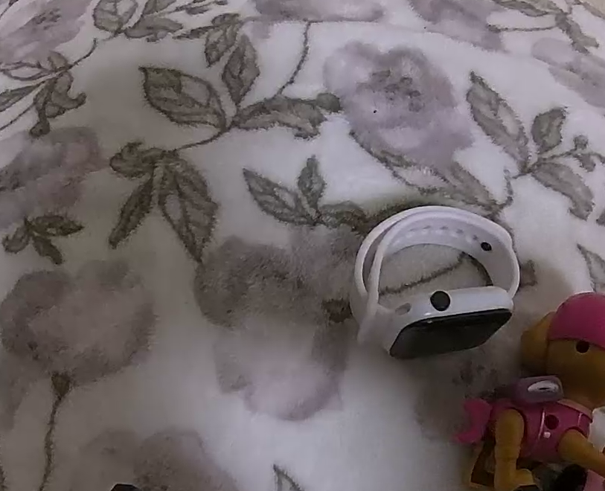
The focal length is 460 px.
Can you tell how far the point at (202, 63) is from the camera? Its depth is about 0.197 metres.
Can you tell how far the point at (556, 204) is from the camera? Its depth is about 0.176 metres.
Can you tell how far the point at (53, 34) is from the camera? Its depth is about 0.212 metres.
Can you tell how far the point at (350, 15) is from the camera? Its depth is about 0.216 metres.
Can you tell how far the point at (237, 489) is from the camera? Its depth is about 0.125 metres.
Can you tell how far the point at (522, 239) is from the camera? Its depth is about 0.168 metres.
